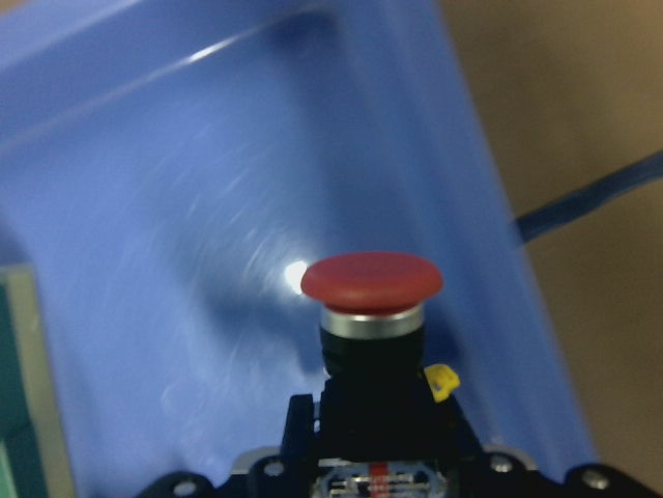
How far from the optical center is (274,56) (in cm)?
18.2

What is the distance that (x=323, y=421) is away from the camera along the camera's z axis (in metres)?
0.132

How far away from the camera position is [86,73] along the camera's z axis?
0.588 ft

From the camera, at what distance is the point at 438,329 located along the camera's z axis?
0.191 metres

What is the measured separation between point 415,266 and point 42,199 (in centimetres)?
14.8

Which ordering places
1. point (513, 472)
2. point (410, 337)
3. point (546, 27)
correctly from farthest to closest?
point (546, 27) > point (410, 337) > point (513, 472)

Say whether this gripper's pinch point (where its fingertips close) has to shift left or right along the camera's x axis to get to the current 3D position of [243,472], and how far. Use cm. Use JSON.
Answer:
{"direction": "left", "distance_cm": 3.4}

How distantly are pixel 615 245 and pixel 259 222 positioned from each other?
5.52 inches

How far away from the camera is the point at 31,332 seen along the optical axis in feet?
0.622

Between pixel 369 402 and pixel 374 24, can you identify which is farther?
pixel 374 24

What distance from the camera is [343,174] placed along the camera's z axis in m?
0.186

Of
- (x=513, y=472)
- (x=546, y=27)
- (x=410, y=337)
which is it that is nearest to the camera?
(x=513, y=472)

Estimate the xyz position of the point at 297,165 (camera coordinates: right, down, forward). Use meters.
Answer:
(-0.015, -0.032, 0.186)

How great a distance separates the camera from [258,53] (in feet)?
0.596

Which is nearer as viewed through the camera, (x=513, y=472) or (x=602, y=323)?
(x=513, y=472)

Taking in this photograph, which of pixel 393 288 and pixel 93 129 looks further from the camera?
pixel 93 129

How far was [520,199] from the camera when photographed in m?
0.187

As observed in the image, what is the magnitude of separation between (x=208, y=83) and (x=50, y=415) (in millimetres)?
146

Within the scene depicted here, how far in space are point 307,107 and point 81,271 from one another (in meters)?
0.110

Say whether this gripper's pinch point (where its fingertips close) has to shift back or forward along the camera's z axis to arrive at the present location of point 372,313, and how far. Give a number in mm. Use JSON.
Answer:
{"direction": "back", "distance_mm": 34}

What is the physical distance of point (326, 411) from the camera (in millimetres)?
134

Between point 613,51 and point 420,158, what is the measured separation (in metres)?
0.083

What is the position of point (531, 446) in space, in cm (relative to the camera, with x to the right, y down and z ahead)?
(8.0, 8.1, 19.5)

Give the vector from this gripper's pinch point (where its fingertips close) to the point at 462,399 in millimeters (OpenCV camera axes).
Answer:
(39, 3, 33)

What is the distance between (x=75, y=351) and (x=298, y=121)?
0.128 meters

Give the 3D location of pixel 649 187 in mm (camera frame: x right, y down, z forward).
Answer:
(122, -24, 186)

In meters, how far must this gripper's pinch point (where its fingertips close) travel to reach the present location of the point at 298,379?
0.043
